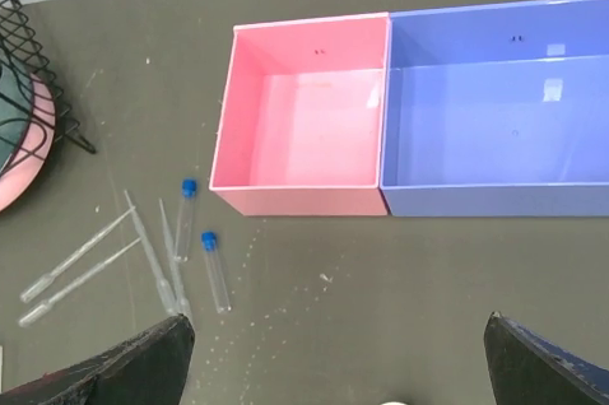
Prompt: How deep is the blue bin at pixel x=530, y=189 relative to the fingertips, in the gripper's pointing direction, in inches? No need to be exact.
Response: roughly 8 in

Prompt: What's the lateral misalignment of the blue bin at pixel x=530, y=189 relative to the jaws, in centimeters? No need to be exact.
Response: right: 14 cm

